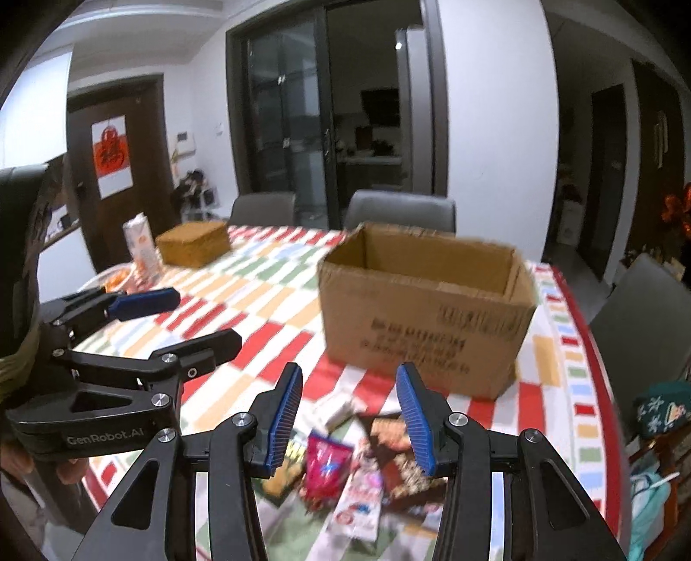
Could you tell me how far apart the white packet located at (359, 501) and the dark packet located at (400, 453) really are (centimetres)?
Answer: 6.3 centimetres.
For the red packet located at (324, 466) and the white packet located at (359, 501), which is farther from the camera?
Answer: The red packet.
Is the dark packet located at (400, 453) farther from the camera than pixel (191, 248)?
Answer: No.
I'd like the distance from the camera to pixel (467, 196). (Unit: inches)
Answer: 49.8 inches.
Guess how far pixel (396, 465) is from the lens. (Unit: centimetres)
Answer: 20.8 centimetres.
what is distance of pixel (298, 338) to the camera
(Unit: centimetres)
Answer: 42.0 centimetres.
